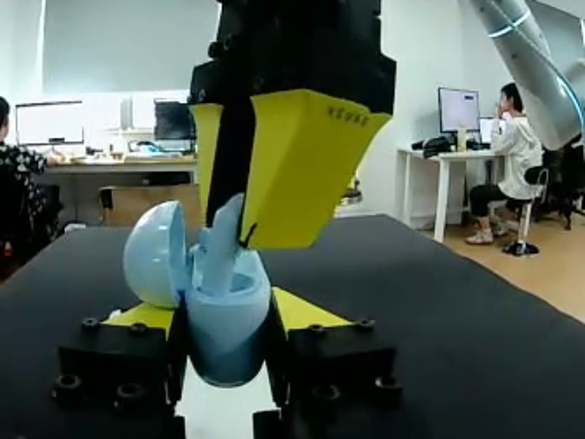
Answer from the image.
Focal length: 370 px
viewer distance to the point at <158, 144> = 8 feet
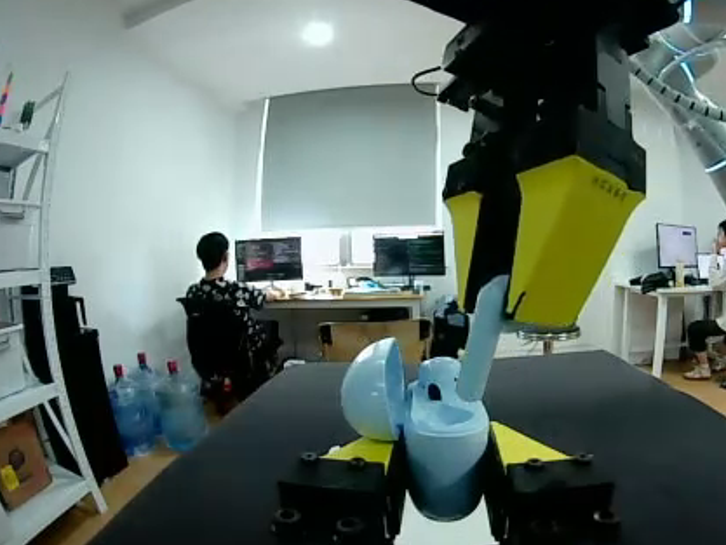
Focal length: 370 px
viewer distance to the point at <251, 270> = 9 feet
